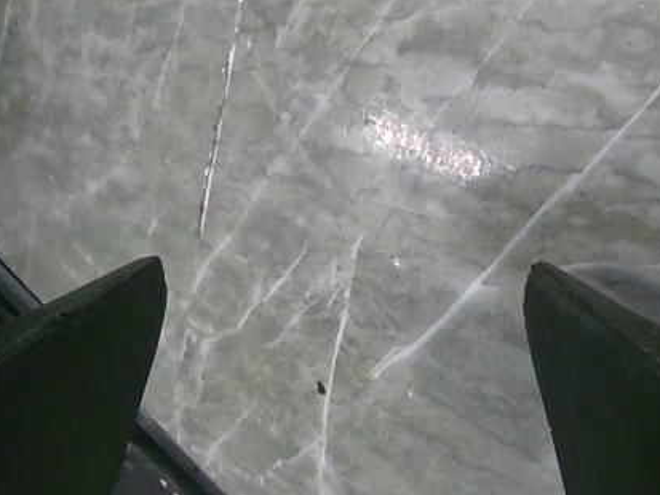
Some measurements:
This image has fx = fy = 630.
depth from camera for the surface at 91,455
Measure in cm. The surface at 91,455 sits about 11.6 cm away.
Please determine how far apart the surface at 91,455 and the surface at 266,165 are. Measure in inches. Estimated: 5.3 in.
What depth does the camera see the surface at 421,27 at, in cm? I'd say 17.8 cm.
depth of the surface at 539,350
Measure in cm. The depth is 13.7 cm.
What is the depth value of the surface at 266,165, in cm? Somewhere near 23.2 cm.
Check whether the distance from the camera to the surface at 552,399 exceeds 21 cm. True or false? False
